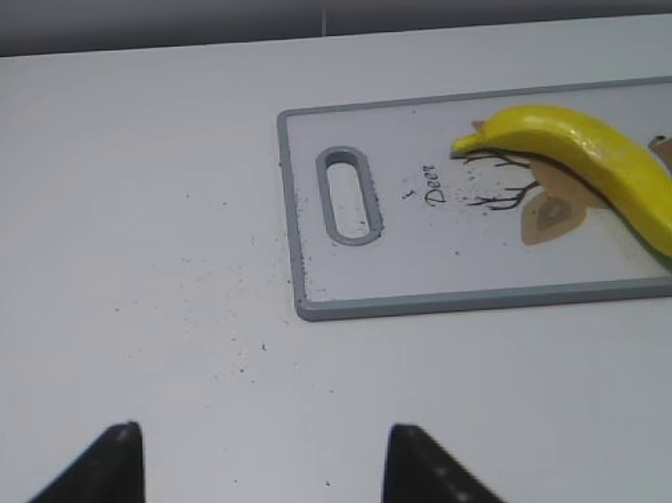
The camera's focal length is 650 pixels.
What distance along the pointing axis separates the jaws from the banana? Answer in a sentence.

For the fingertips to be even with the banana, the arm must advance 385 mm.

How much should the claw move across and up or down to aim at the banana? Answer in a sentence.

Pointing the fingers straight at the banana calls for a shift of 224 mm to the right and 16 mm up.

